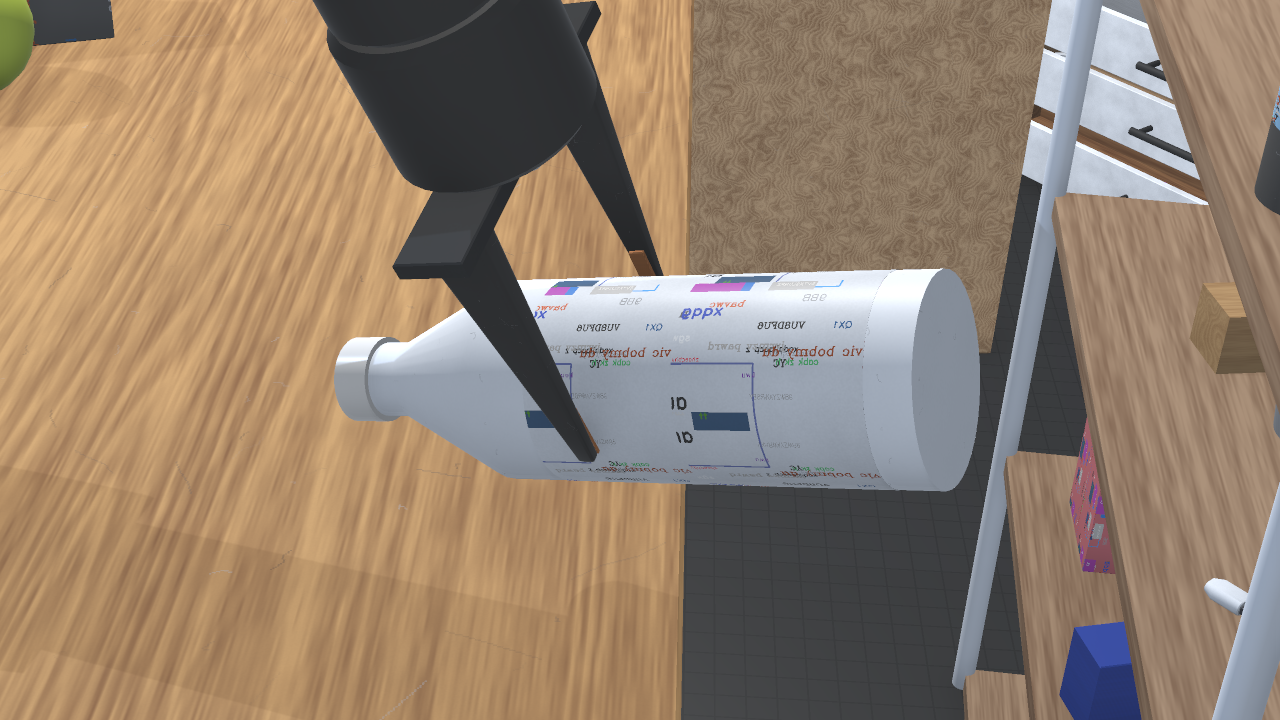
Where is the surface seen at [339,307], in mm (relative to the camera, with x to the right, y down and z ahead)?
(-139, -24, 861)

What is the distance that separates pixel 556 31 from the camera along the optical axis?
0.509 meters

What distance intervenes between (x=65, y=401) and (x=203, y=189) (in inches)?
7.86

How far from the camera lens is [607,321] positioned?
588 mm

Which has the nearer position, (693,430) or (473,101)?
(473,101)

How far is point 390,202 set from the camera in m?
0.952

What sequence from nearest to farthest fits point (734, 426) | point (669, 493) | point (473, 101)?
point (473, 101), point (734, 426), point (669, 493)

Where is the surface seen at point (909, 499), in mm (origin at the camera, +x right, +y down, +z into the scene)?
(294, 152, 2031)

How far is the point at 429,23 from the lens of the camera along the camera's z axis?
484 millimetres

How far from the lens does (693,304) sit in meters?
0.579

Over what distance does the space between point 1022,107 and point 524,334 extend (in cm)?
166.7

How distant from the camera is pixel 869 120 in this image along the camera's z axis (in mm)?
2132

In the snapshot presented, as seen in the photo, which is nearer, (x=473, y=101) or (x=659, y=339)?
(x=473, y=101)

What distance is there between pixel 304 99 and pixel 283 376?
11.41 inches

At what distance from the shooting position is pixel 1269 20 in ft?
3.750

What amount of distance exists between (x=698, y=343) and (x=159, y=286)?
387mm

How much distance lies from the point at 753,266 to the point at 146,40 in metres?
1.208

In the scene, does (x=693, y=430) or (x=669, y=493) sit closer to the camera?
(x=693, y=430)

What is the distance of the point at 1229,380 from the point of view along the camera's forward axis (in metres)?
1.269

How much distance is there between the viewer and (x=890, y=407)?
54.1 cm

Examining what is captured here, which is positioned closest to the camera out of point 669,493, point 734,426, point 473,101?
point 473,101

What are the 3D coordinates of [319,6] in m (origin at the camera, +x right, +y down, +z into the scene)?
(-0.085, -0.094, 0.494)

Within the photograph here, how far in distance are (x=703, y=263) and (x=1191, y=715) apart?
1.309 m
